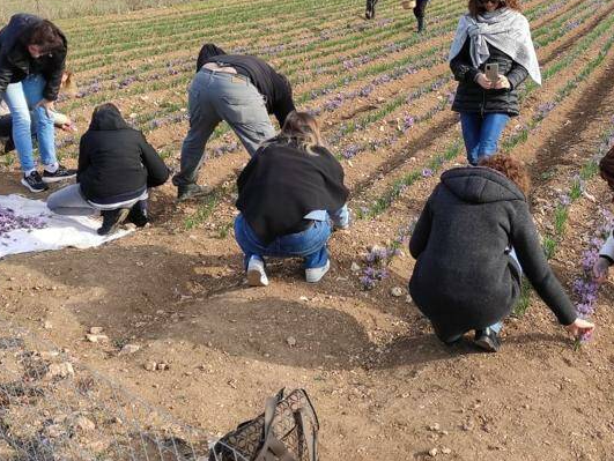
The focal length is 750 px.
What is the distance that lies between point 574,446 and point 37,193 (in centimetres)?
621

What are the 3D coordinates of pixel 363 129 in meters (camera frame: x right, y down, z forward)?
(0.80, -1.41, 10.32)

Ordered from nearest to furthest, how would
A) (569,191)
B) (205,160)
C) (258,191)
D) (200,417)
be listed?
(200,417) < (258,191) < (569,191) < (205,160)

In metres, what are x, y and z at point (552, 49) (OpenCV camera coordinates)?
(5.51, -4.08, 16.22)

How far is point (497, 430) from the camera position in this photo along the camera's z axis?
4228mm

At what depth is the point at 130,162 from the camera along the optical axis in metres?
6.88

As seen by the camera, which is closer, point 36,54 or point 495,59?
point 495,59

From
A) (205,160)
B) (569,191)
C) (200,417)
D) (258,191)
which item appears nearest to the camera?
(200,417)

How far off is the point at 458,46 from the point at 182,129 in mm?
5351

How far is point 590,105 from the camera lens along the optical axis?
37.5 feet

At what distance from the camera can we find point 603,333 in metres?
5.13

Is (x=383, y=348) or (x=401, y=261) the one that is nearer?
(x=383, y=348)

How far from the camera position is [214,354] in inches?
200

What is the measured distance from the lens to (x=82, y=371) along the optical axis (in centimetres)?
482

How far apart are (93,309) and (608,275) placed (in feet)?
13.3

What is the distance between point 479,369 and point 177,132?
6833mm

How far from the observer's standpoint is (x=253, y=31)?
65.5 feet

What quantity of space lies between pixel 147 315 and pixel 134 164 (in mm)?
1660

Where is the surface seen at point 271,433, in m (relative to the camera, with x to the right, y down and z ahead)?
(-0.16, 0.93, 3.49)

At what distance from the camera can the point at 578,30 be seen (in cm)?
1852

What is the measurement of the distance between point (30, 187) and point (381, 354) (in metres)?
4.85

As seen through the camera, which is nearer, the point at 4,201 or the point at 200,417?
the point at 200,417

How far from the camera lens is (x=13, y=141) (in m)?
8.89
